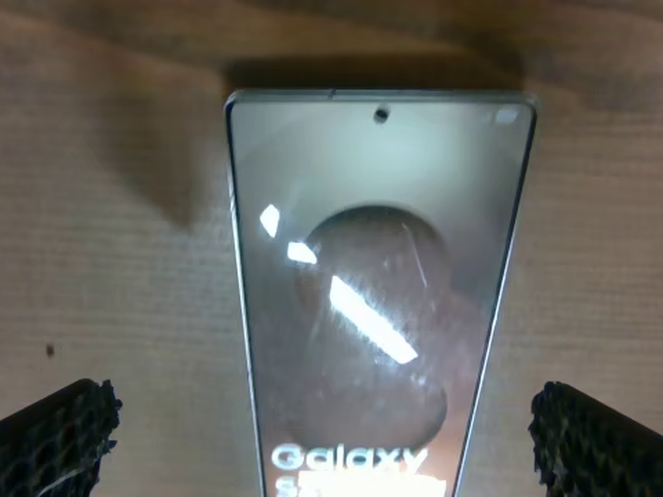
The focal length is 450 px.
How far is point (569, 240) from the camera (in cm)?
13.5
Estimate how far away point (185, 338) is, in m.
0.15
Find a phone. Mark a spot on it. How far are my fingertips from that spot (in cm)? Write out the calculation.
Where the fingertips would meet: pixel (320, 407), depth ≈ 9.5 cm
Phone: pixel (379, 173), depth ≈ 11.6 cm
Forward = object depth − fingertip depth = 11.6 − 9.5 = 2.1 cm
Right of the fingertips ≈ 1.5 cm
Down from the fingertips ≈ -5.3 cm
Total distance = √(forward² + right² + down²) = √(2.1² + 1.5² + (-5.3)²) = 5.9 cm
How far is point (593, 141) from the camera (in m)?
0.12
